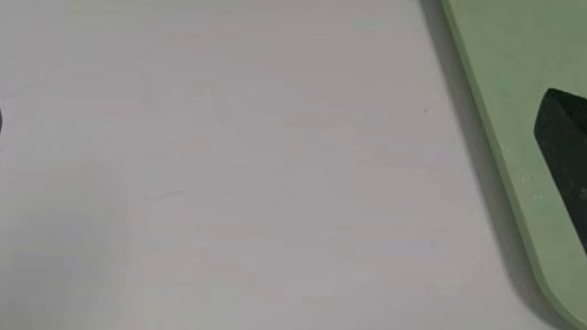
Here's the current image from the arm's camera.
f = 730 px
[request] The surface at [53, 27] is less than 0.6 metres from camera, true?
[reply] yes
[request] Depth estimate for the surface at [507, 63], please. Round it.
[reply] Approximately 0.37 metres.
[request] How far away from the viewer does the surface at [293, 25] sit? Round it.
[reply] Its depth is about 0.36 metres.
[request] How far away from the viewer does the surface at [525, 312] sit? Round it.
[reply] Looks like 0.32 metres.
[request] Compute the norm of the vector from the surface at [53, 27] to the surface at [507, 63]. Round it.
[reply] ~0.22 metres
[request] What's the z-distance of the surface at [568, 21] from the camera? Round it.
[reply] 0.38 metres.
